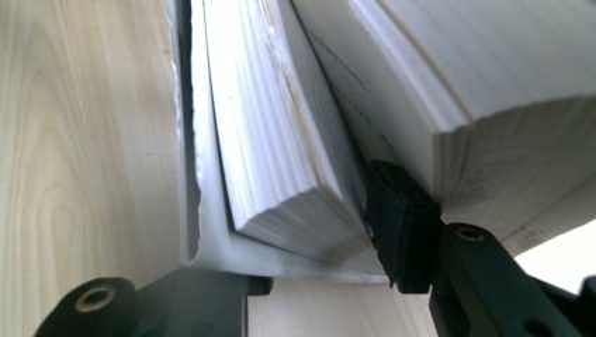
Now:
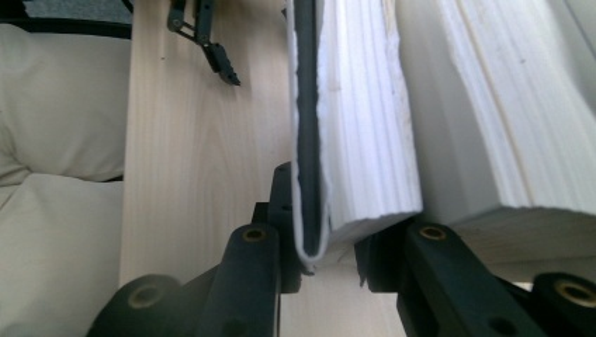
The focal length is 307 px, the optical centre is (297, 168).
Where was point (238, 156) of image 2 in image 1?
[96, 163]
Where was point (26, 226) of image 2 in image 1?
out of view
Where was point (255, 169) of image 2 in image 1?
[124, 177]
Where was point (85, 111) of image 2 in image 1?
out of view
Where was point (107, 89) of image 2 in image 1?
out of view
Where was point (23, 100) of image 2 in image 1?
out of view
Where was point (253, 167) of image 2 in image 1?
[122, 175]
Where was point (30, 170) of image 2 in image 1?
out of view
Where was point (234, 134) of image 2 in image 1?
[86, 133]
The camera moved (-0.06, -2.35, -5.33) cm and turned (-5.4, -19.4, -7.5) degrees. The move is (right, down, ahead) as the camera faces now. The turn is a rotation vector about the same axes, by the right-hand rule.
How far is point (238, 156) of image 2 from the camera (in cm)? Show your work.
Match in image 1: (96, 163)
Lens distortion: small
Corrected for the turn = (96, 163) rotated by (5.4, 19.4, 7.5) degrees = (224, 120)
Parallax in y = 120 − 156 = -36 px
Pixels from centre = 120 − 168 = -48 px
Depth = (focal length × move down − pixels from centre × move ahead) ÷ parallax = (307 × (-2.35) − (-48) × (-5.33)) ÷ (-36) = (-721.45 − 255.84) ÷ (-36) = -977.29 ÷ (-36) = 27.1 cm
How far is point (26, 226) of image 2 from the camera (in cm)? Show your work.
Match in image 1: out of view, so can't triangulate
Depth ≈ 28.1 cm
